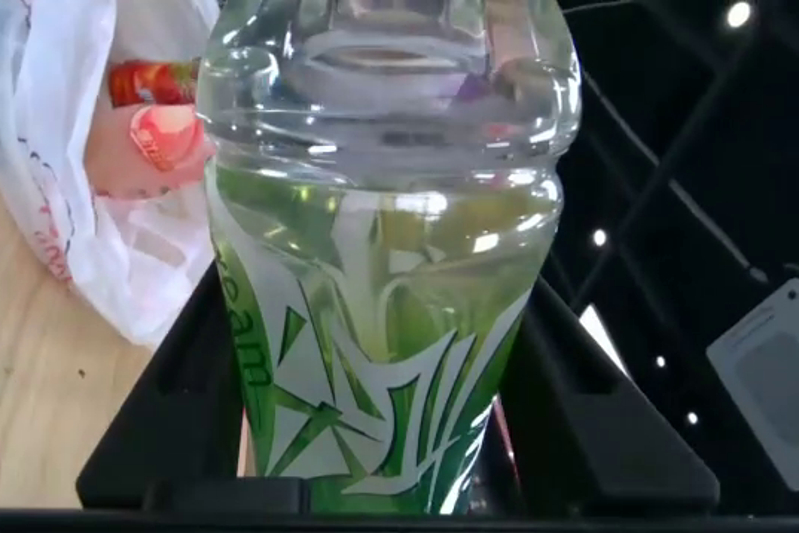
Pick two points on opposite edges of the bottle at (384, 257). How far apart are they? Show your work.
Real size ≈ 5.5 cm
Opposite edges: (219, 257), (545, 257)
Size in the image = 545 - 219 = 326 px
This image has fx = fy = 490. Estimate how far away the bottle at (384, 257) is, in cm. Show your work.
Depth = focal length × real size / size in the image = 490 × 5.5 / 326 = 8.3 cm
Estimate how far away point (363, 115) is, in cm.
7.1
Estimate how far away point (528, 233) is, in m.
0.077
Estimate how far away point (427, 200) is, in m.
0.071
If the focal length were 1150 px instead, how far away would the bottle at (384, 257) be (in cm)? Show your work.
Depth = focal length × real size / size in the image = 1150 × 5.5 / 326 = 19.4 cm
